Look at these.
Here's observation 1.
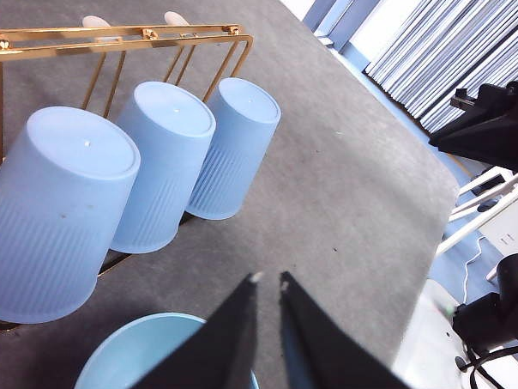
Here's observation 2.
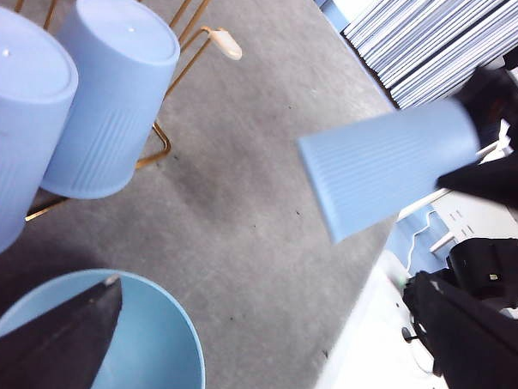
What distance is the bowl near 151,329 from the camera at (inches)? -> 10.2
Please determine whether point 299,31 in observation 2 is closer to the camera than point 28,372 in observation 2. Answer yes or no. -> No.
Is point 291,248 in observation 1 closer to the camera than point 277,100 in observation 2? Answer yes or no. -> Yes.
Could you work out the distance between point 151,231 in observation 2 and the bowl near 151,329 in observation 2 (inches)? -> 3.8
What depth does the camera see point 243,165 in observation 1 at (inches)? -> 12.8
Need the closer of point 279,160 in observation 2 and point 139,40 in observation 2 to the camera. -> point 139,40 in observation 2
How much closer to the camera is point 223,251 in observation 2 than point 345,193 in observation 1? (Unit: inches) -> 8.7
